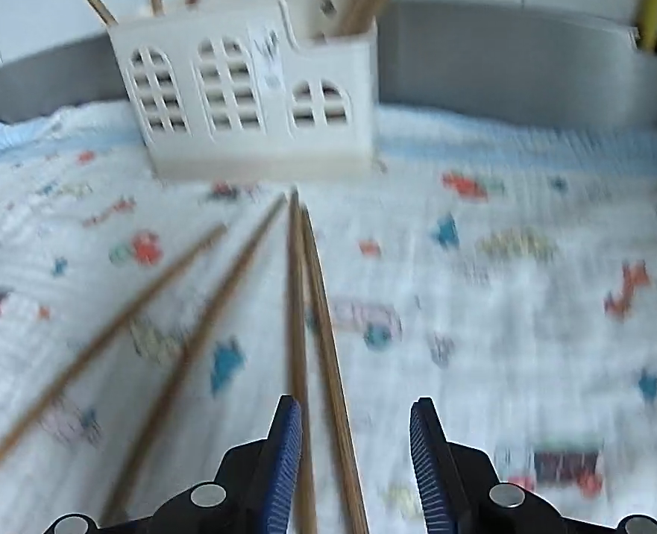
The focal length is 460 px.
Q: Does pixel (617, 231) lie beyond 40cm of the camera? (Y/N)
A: N
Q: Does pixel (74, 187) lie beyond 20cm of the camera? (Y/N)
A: Y
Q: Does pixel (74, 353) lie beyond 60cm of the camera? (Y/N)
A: N
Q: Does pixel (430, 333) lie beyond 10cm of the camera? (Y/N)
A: Y
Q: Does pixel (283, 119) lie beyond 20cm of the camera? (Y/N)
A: Y
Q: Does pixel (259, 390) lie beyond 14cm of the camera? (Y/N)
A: Y
